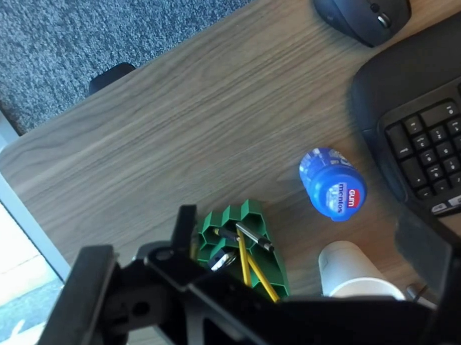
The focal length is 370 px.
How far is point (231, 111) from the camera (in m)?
0.440
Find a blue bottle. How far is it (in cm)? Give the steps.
Pixel: (331, 179)
Endpoints: (311, 201), (351, 165)
Apparent size = √((351 - 311)² + (201 - 165)²) = 54 px
Physical size ≈ 5.4 cm
Depth = focal length · physical size / apparent size = 370 · 5.4 / 54 = 37.0 cm
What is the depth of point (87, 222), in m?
0.498
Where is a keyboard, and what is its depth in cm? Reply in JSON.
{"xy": [451, 93], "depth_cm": 39.3}
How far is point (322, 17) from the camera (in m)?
0.395
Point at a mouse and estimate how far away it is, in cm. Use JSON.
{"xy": [369, 20], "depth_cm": 37.2}
